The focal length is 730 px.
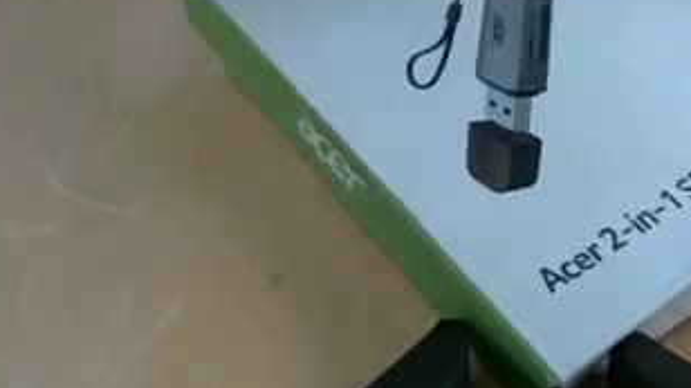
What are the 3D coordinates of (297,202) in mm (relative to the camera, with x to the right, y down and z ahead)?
(-8, 2, 141)

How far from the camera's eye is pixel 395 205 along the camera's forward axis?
11.3 centimetres

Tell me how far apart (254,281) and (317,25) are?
0.049 meters

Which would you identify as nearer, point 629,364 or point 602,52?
point 629,364

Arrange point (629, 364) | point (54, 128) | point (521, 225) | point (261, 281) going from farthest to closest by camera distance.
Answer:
point (54, 128) → point (261, 281) → point (521, 225) → point (629, 364)

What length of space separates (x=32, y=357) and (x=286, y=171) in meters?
0.054

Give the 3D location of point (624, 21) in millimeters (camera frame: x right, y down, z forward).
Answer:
(56, -35, 141)

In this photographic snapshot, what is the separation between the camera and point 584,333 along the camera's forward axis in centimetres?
9.2

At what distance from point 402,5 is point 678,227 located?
0.228 ft

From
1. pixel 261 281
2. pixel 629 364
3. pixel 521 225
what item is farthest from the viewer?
pixel 261 281

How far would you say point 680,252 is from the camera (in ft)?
0.333

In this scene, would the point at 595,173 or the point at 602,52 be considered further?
the point at 602,52

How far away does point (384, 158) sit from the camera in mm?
117

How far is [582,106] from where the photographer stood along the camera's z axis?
12.5 centimetres

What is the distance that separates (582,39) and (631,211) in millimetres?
44

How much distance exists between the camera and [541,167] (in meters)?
0.115

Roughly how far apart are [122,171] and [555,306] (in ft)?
0.298

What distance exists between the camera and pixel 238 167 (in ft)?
0.491

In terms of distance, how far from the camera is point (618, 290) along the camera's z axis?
98 mm

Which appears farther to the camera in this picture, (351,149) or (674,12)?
(674,12)

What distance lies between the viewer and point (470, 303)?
10.4 centimetres

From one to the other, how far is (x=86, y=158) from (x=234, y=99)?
0.032m

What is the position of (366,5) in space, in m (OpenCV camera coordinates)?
(0.005, -0.036, 0.145)
